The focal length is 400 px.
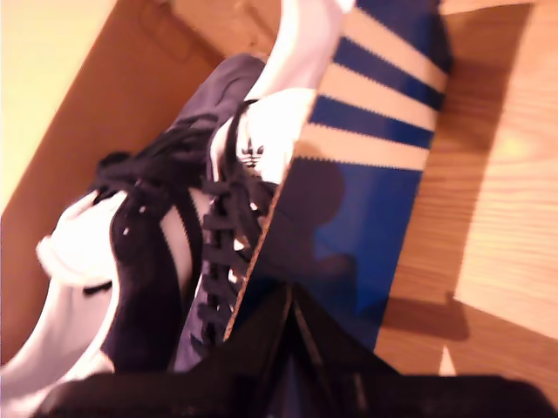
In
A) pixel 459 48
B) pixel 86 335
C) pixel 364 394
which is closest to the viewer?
pixel 364 394

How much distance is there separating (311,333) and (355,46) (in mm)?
106

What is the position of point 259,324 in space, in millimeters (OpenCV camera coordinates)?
(-6, 29, 100)

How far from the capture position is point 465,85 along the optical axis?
0.243 metres

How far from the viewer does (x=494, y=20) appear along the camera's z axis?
0.252 metres

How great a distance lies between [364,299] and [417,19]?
5.26 inches

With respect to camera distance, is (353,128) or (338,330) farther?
(353,128)

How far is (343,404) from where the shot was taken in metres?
0.063

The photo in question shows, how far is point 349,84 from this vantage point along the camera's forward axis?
0.486 feet

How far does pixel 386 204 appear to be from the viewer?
0.193 m

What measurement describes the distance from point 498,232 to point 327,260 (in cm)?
10.2

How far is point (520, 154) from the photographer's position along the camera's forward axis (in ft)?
0.691

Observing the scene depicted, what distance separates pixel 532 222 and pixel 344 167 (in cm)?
10.7

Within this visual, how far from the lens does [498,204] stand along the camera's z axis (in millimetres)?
206

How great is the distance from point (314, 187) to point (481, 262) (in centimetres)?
11.0

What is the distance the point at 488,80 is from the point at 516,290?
0.126 metres

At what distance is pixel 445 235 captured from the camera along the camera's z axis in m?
0.213

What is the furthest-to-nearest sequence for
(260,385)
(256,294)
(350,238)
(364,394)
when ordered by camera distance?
(350,238) → (256,294) → (260,385) → (364,394)

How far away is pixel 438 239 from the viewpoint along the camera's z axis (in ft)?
0.701

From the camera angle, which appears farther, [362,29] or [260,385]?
[362,29]

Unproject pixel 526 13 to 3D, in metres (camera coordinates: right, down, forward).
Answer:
(0.148, -0.120, 0.243)

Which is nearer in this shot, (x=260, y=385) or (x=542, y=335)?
(x=260, y=385)

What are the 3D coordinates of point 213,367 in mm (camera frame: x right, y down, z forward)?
(-14, 32, 80)
